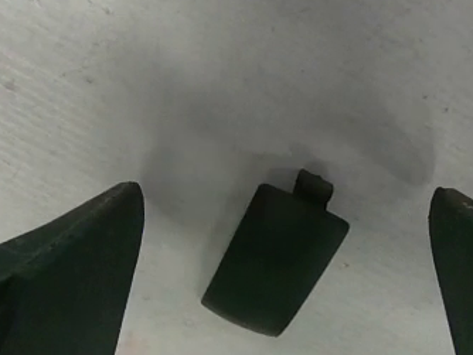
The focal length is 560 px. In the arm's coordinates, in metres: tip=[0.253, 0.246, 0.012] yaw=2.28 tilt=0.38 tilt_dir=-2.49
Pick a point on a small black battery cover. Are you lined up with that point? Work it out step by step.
Small black battery cover: at (274, 259)
Going straight down, the gripper lands at: (283, 196)
Gap right in the picture ≈ -0.003 m
Gap up in the picture ≈ -0.019 m
Picture right, in the arm's axes = (cos(yaw), sin(yaw)) = (cos(2.28), sin(2.28)) = (-0.651, 0.759)
Picture up, in the arm's axes = (-sin(yaw), cos(yaw)) = (-0.759, -0.651)
Move = gap right × picture right + gap up × picture up = -0.003 × (-0.651, 0.759) + (-0.019) × (-0.759, -0.651) = (0.016, 0.010) m
Target = tip + move = (0.253, 0.246) + (0.016, 0.010) = (0.269, 0.256) m
Distance to move = √(0.016² + 0.010²) = 0.019 m
Lined up (within 0.02 m)? 0.019 < 0.02, so yes
